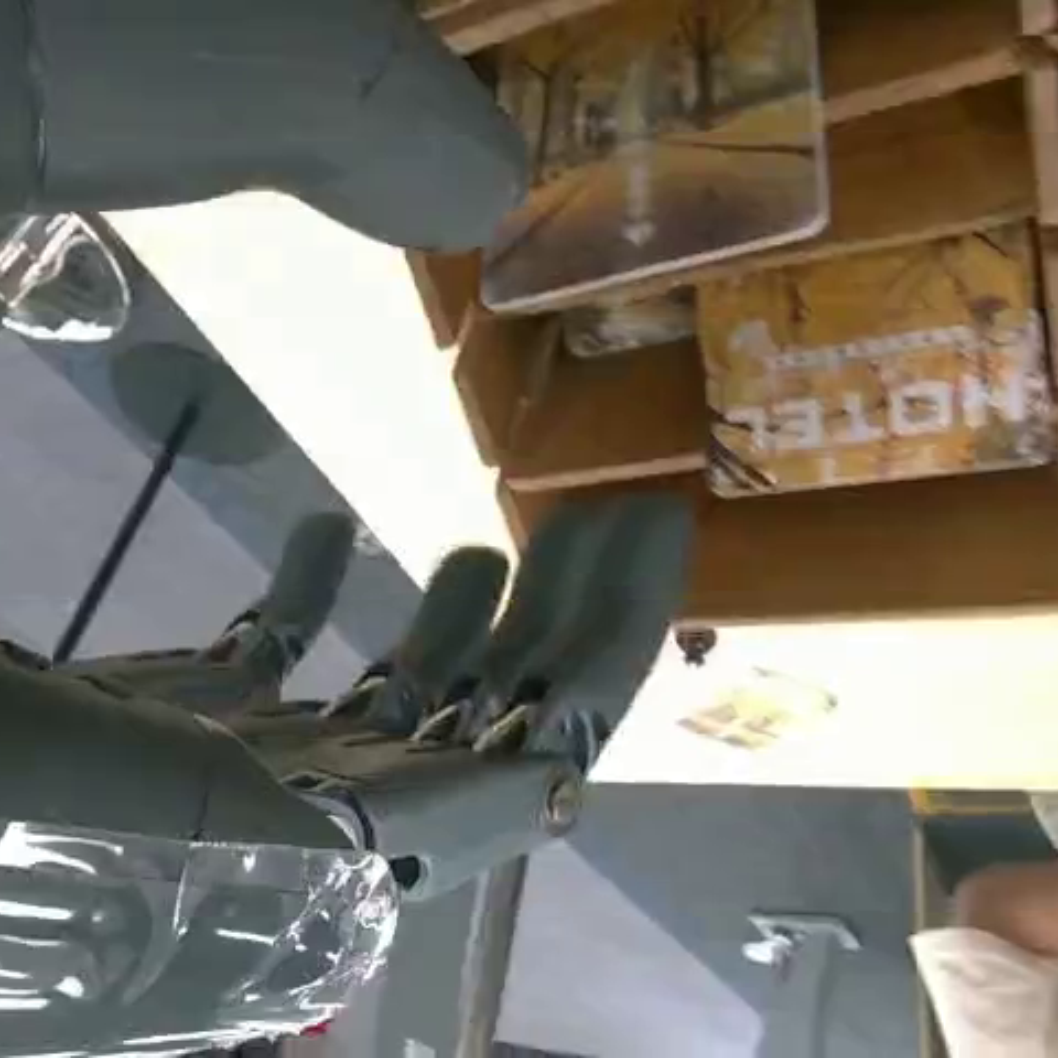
**Question:** Let me know whether the cards at 878,364 exceeds 10 centimeters in width. (yes/no)
**Answer:** no

**Question:** How far is the cards at 878,364 from me, looking through this camera? I need it in cm.
**Answer:** 15.6 centimeters

